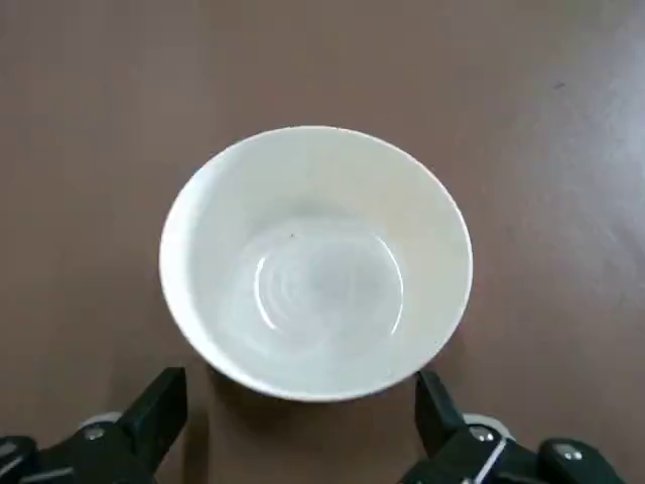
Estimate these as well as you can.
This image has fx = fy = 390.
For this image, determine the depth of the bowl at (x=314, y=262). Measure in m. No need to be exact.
The bowl at (x=314, y=262) sits about 0.20 m away.

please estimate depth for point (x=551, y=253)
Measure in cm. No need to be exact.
Roughly 21 cm.

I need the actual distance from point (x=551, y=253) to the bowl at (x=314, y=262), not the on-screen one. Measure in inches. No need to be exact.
About 5 in, straight-line.

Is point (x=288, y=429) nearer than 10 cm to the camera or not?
No

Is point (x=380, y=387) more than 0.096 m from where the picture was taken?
Yes

